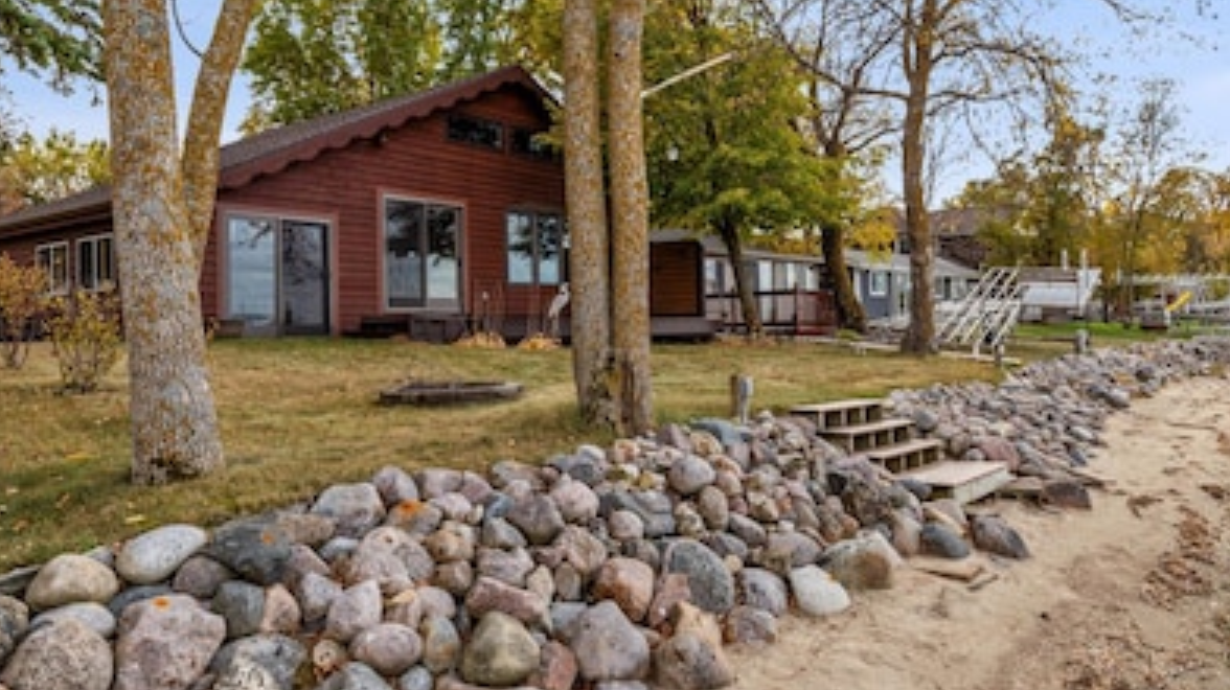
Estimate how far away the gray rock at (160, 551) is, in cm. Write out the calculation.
Opposite edges: (116, 571), (208, 536)
Physical size ≈ 41.5 cm
Apparent size = √((208 - 116)² + (571 - 536)²) = 98 px
Focal length ≈ 890 px
Depth = focal length × physical size / apparent size = 890 × 41.5 / 98 = 376.9 cm
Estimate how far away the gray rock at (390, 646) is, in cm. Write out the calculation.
Opposite edges: (348, 650), (423, 650)
Physical size ≈ 31.1 cm
Apparent size = 423 - 348 = 75 px
Depth = focal length × physical size / apparent size = 890 × 31.1 / 75 = 369.1 cm
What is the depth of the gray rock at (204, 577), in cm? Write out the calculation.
Opposite edges: (211, 556), (177, 592)
Physical size ≈ 20.6 cm
Apparent size = √((211 - 177)² + (592 - 556)²) = 50 px
Depth = focal length × physical size / apparent size = 890 × 20.6 / 50 = 366.7 cm
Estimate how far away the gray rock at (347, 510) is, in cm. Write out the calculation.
Opposite edges: (310, 508), (385, 507)
Physical size ≈ 37.5 cm
Apparent size = √((385 - 310)² + (508 - 507)²) = 75 px
Depth = focal length × physical size / apparent size = 890 × 37.5 / 75 = 445.0 cm
